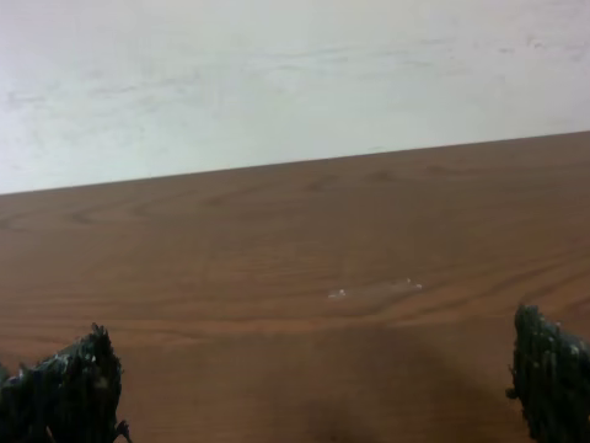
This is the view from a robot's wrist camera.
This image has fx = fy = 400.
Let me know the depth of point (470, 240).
Close to 39.4 centimeters.
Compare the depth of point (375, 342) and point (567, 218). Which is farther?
It's point (567, 218).
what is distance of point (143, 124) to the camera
58.8 centimeters from the camera.
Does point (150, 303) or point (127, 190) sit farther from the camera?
That would be point (127, 190).
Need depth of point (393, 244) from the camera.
Around 40.4 centimeters.
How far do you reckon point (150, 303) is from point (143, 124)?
It comes to 31.6 centimeters.
